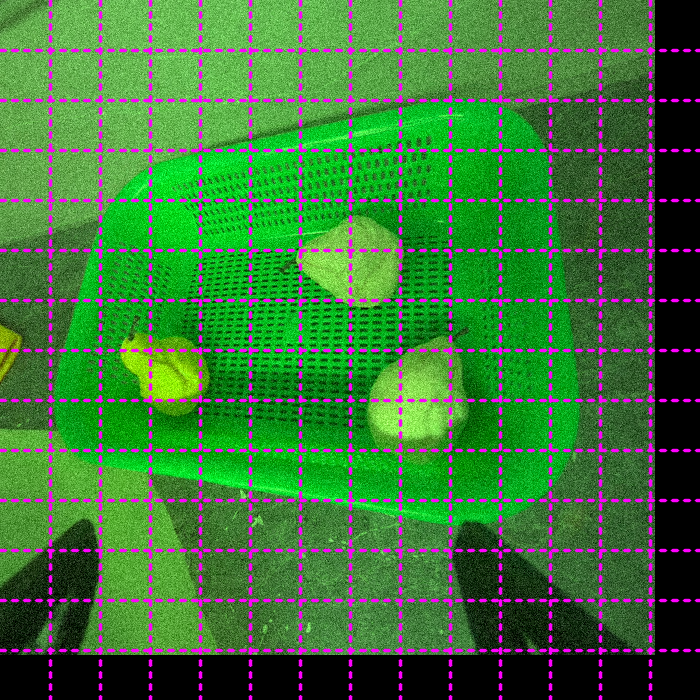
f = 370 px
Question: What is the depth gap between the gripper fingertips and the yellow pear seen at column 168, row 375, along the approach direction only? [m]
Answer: 0.214 meters

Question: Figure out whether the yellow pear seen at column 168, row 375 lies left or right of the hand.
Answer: left

